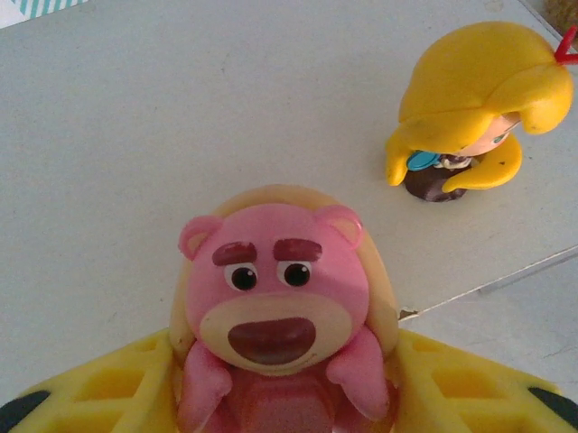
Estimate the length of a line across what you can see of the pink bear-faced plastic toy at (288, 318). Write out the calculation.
True size ≈ 3.4 cm
Endpoints: (187, 318), (365, 318)
Size in pixels = 365 - 187 = 178 px
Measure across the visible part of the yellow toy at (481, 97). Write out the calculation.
True size ≈ 4.9 cm
Endpoints: (471, 189), (490, 21)
Size in pixels = √((490 - 471)² + (189 - 21)²) = 169 px
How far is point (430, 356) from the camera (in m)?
0.074
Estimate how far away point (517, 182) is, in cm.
12.3
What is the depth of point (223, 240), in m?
0.069
